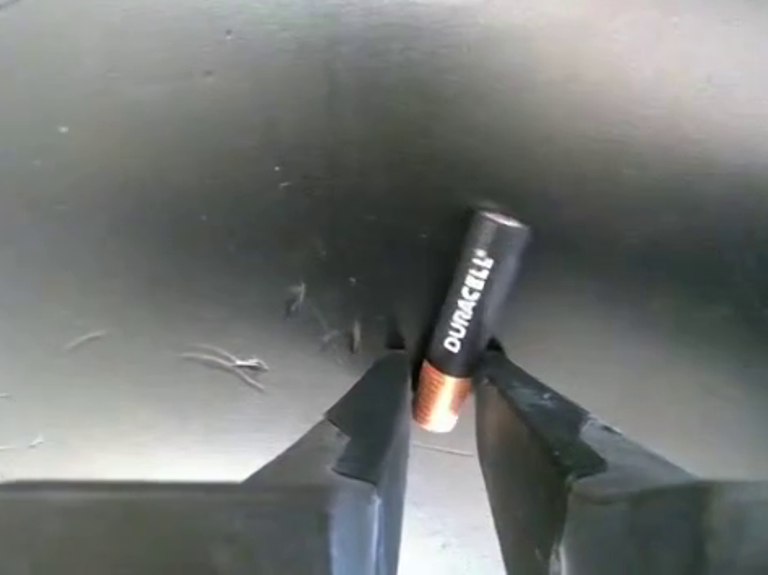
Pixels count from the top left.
The black-and-copper cylindrical battery — real length? Use a full sentence.
In the real world, the longest dimension of the black-and-copper cylindrical battery is about 44 mm.
Please estimate how far the dark worktop at x=104, y=184 lies from the black-and-copper cylindrical battery at x=465, y=315. Use a full sentence.
In the real scene, the dark worktop and the black-and-copper cylindrical battery are separated by 66 mm, point to point.
The black-and-copper cylindrical battery width? Use a full sentence.
The real width of the black-and-copper cylindrical battery is roughly 10 mm.
At what distance from the camera does the dark worktop appear? Tell me briefly.
The depth of the dark worktop is 89 mm.
